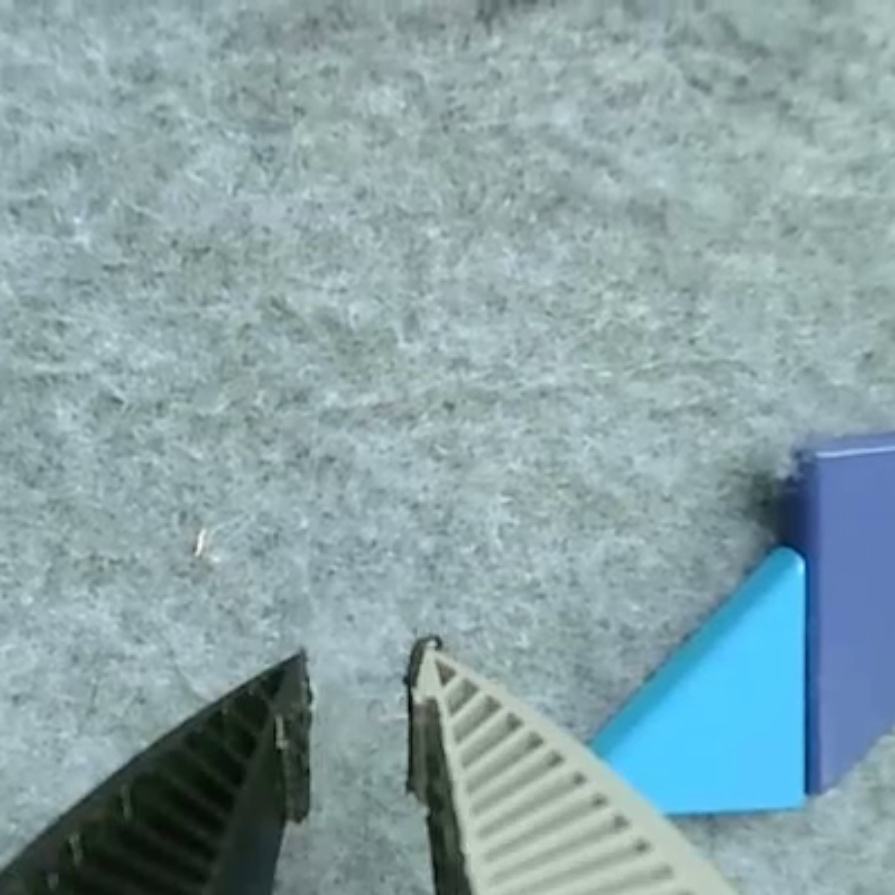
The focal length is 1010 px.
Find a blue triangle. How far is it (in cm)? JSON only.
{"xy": [709, 739], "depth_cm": 13.2}
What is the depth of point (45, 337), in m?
0.134
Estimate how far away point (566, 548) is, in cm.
13.7
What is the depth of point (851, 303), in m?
0.130
